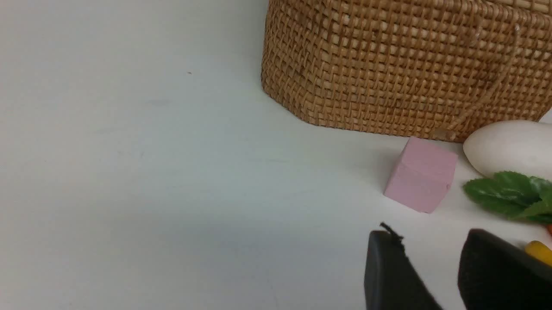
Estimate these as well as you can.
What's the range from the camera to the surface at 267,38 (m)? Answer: 0.321 m.
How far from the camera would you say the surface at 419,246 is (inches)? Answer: 9.6 in.
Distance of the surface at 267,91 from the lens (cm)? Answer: 33.7 cm.
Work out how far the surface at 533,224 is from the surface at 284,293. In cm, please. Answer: 18.8 cm.
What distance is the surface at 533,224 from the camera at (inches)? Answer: 10.7 in.
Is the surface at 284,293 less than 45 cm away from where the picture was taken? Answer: Yes.
